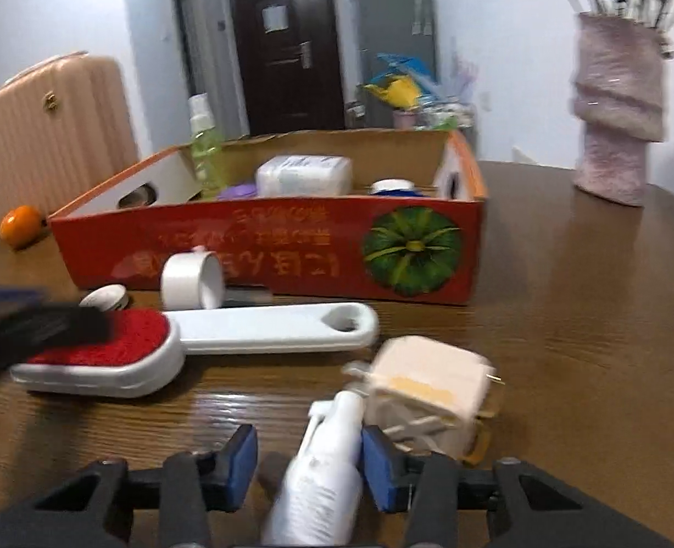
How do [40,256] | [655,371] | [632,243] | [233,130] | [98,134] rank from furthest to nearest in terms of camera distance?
[233,130] > [98,134] > [40,256] > [632,243] > [655,371]

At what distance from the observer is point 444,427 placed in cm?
13.7

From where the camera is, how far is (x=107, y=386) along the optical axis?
0.608 feet

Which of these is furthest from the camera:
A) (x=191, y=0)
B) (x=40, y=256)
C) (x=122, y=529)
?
(x=191, y=0)

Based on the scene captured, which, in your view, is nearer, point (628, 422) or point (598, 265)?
point (628, 422)

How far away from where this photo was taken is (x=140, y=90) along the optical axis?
2.360 metres

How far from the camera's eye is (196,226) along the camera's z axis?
0.835ft

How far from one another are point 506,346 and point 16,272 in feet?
1.650

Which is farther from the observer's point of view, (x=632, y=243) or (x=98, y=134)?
(x=98, y=134)

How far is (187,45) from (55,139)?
3.364 m

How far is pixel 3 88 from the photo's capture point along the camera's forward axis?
1.375 feet

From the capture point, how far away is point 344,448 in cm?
13.8

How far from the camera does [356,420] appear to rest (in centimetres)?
15.0

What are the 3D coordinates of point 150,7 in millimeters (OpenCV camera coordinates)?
(-1310, -2060, 2354)

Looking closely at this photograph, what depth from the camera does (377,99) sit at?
2.763 metres

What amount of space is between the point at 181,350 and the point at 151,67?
3022 mm

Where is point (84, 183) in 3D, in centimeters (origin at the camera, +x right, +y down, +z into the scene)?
(-34.2, -13.8, 47.9)

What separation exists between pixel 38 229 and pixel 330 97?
173.25 inches

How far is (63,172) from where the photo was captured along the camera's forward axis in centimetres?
46.8

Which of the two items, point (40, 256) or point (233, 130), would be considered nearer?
point (40, 256)

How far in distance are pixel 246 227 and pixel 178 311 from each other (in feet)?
0.220

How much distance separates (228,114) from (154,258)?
171.03 inches

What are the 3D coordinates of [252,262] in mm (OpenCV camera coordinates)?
(-54, -8, 263)
